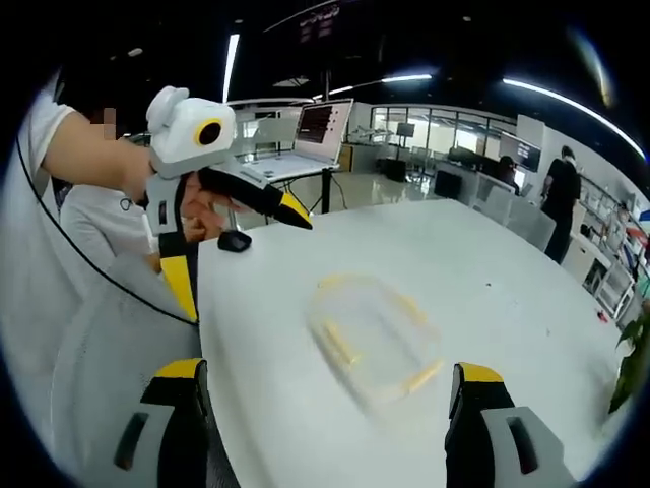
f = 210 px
Pixel (x=314, y=278) sits 418mm from the camera.
Looking through the camera, pixel (x=287, y=433) is about 181mm away.
Between pixel (x=446, y=99) and pixel (x=409, y=329), the one that lies farther from the camera is pixel (x=446, y=99).
As the crow flies, pixel (x=446, y=99) to pixel (x=314, y=278) is 6119mm.
The picture puts pixel (x=353, y=216) at a depth of 685mm.
